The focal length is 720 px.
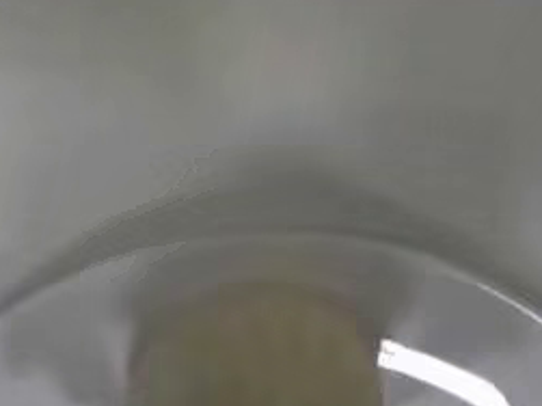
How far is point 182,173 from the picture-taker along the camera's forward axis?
0.26m

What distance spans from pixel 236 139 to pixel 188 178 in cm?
2.3

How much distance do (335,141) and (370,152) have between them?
0.044ft

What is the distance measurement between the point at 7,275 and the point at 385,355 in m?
0.13

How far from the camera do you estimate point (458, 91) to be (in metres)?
0.28

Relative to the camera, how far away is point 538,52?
0.29m

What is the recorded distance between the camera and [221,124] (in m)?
0.26

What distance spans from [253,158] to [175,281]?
2.31 inches

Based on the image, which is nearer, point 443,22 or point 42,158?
point 42,158

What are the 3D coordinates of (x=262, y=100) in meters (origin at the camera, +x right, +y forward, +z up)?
(-0.004, 0.268, 0.037)

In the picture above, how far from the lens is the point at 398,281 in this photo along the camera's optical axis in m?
0.24

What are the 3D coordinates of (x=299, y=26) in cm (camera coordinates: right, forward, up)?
(1.0, 27.6, 6.5)

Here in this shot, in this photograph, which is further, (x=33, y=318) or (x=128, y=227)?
(x=128, y=227)

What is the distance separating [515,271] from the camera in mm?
270

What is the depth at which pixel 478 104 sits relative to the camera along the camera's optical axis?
281 millimetres

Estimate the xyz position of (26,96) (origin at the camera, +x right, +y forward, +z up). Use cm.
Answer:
(-8.7, 25.6, 3.8)

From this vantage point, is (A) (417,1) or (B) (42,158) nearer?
(B) (42,158)

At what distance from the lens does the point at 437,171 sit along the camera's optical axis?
0.27 meters

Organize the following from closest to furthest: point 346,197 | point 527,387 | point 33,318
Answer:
point 33,318 < point 527,387 < point 346,197

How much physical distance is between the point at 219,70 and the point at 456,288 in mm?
115

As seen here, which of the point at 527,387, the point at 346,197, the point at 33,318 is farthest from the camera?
the point at 346,197

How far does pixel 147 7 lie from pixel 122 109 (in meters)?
0.04

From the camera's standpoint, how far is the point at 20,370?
0.22m
